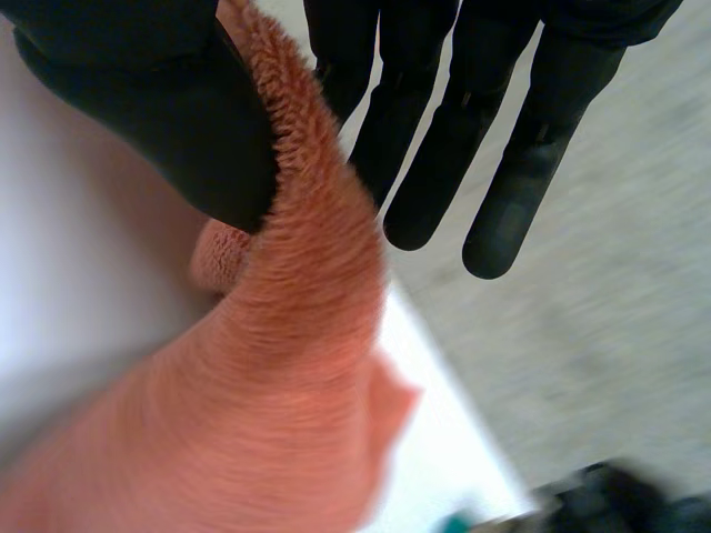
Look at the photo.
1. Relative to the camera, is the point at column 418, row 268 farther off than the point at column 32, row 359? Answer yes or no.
yes
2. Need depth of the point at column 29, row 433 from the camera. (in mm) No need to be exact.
212 millimetres
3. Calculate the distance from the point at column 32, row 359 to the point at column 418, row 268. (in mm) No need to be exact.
462 millimetres
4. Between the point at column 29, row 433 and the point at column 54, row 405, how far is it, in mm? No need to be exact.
17 millimetres
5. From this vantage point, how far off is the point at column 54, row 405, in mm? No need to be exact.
225 millimetres
